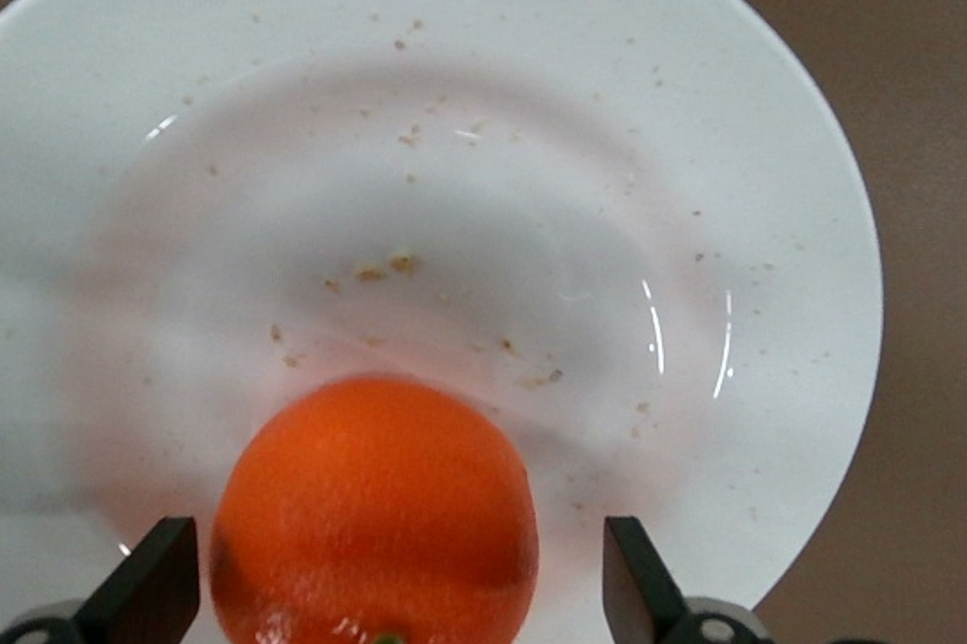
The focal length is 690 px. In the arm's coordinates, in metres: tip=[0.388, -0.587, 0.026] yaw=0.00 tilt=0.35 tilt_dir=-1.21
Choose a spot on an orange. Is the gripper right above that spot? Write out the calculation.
Orange: pixel (375, 533)
Where the gripper would land: (402, 531)
Offset right in the picture: about -0.006 m
Offset up in the picture: about 0.024 m
Picture right, in the arm's axes = (cos(yaw), sin(yaw)) = (cos(0.00), sin(0.00)) = (1.000, 0.000)
Picture up, in the arm's axes = (-sin(yaw), cos(yaw)) = (0.000, 1.000)
Move = offset right * picture right + offset up * picture up = -0.006 * (1.000, 0.000) + 0.024 * (0.000, 1.000) = (-0.006, 0.024) m
Goal = tip + move = (0.388, -0.587) + (-0.006, 0.024) = (0.382, -0.563) m
Distance to move = sqrt((-0.006)^2 + 0.024^2) = 0.025 m
Lined up (within 0.02 m)? 0.025 >= 0.02, so no
